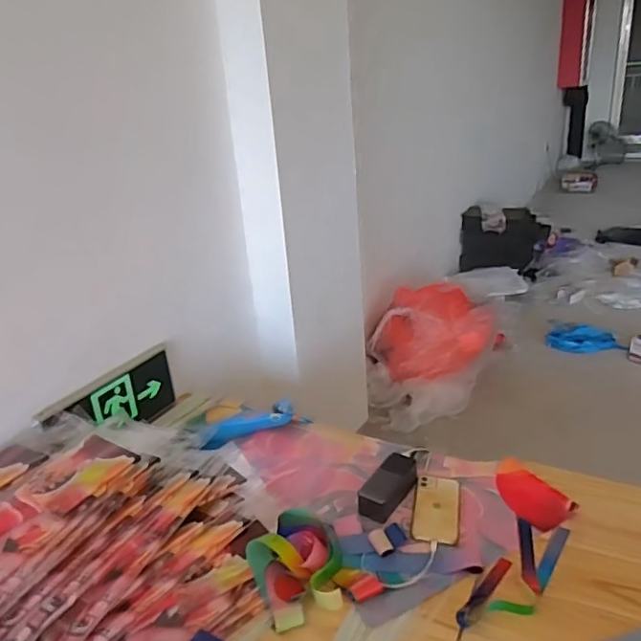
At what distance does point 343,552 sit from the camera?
89.2 centimetres

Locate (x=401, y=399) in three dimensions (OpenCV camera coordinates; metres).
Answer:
(0.309, 0.301, 2.165)

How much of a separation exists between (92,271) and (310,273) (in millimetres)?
718

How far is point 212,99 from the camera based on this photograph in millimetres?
1297

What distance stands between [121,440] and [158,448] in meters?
0.067

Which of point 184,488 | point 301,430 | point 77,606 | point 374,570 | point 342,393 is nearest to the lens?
point 77,606

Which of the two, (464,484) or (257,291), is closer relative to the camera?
(464,484)

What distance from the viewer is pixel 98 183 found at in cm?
107.0

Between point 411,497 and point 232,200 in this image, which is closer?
point 411,497

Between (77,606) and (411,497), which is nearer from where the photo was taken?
(77,606)

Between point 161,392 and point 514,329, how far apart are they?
2029 millimetres

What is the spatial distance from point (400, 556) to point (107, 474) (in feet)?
1.575

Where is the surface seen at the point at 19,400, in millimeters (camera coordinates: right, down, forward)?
(-568, 151, 1071)

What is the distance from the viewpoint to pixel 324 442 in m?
1.171

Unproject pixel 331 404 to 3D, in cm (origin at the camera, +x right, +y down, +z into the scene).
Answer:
(3.7, 28.4, 192.6)

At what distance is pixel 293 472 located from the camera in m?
1.095

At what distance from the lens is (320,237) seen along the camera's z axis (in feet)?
5.569

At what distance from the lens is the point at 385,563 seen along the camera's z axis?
2.880 ft

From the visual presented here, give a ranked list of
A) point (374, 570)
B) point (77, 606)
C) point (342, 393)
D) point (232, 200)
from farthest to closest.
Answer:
point (342, 393) > point (232, 200) > point (374, 570) > point (77, 606)

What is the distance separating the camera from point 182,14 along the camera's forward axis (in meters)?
1.127

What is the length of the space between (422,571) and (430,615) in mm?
73

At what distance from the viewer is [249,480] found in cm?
101.7

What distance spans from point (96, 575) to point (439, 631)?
0.485 metres
